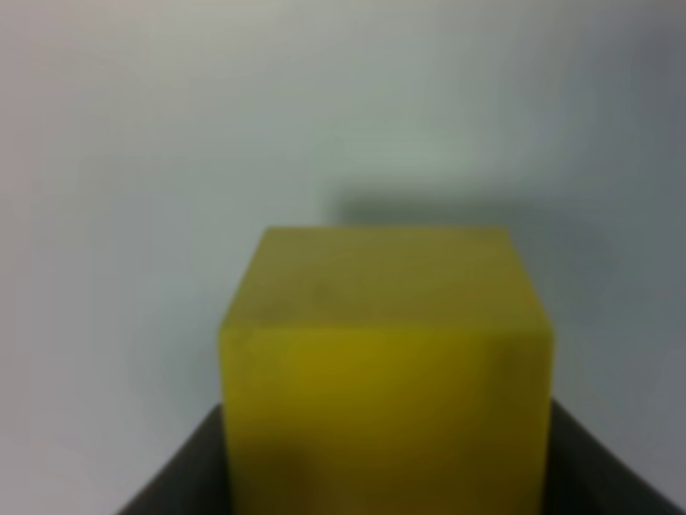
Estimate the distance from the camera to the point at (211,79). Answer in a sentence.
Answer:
Seen from the camera, the point at (211,79) lies at a depth of 146 mm.
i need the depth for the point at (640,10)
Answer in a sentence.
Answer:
The distance between the lens and the point at (640,10) is 137 mm.
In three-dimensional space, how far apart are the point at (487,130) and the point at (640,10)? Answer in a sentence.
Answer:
The 3D distance between the point at (487,130) and the point at (640,10) comes to 34 mm.
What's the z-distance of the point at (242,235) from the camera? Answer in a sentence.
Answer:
Measured from the camera, the point at (242,235) is 155 mm away.
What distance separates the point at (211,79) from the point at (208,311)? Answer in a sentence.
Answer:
The point at (211,79) and the point at (208,311) sit about 50 mm from each other.
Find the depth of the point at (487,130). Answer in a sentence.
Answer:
Measured from the camera, the point at (487,130) is 144 mm away.
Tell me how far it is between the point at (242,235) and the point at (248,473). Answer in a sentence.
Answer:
Taking depth into account, the point at (242,235) and the point at (248,473) are 61 mm apart.
